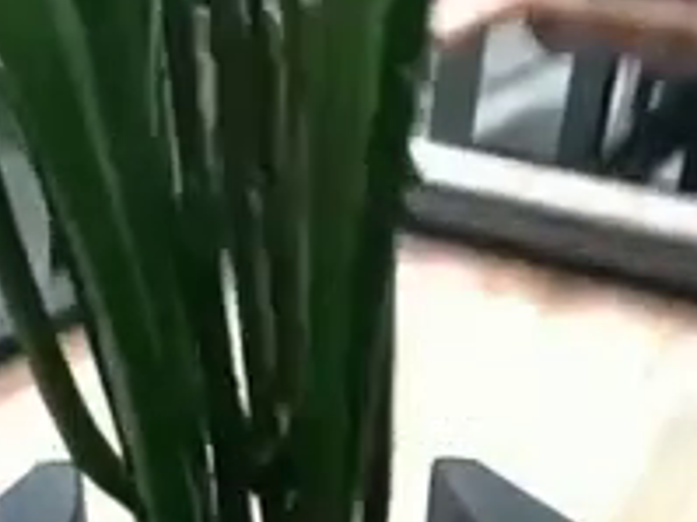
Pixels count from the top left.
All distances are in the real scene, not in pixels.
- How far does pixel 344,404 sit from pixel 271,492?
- approx 8 mm
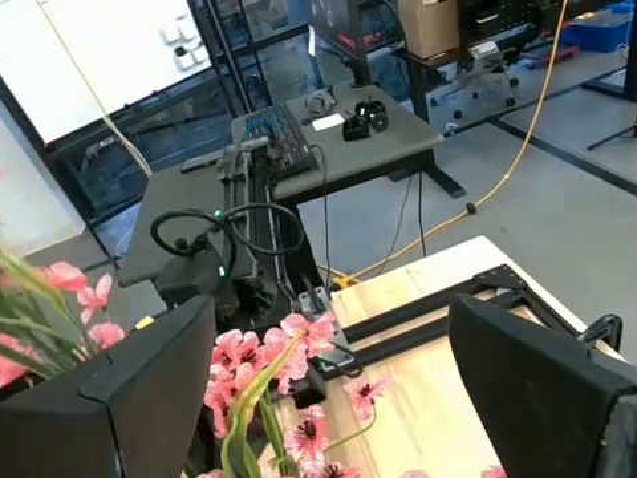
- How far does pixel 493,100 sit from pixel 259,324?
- approx 3507 mm
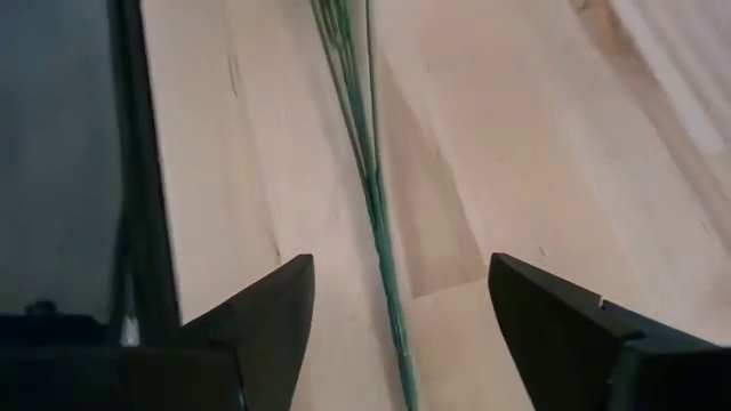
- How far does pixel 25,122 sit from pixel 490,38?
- approx 264 mm
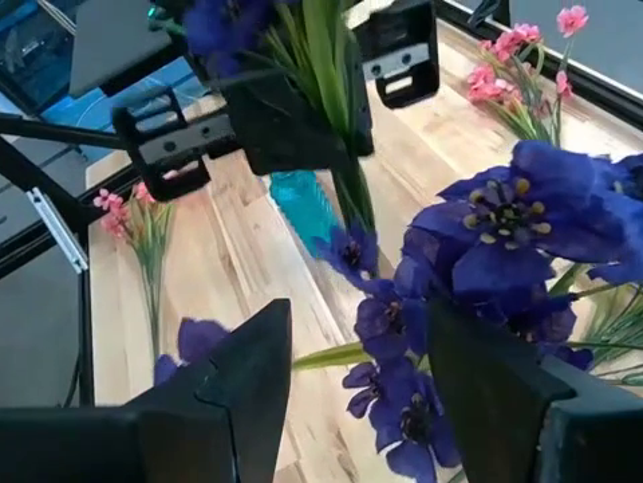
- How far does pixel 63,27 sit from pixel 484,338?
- approx 3424 mm
